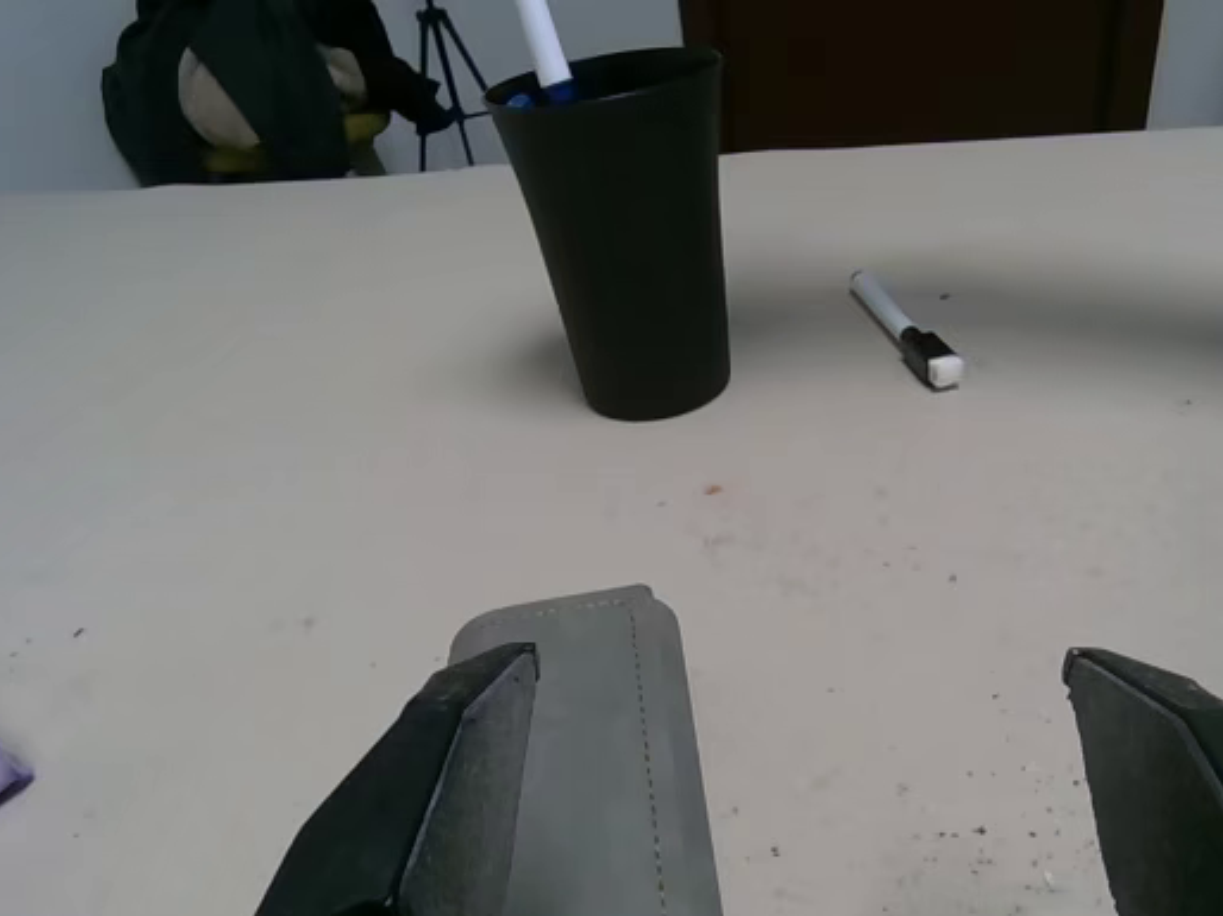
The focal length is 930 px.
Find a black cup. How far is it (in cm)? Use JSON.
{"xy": [619, 234], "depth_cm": 30.6}
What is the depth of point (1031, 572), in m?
0.26
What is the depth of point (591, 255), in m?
0.31
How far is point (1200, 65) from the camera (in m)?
1.89
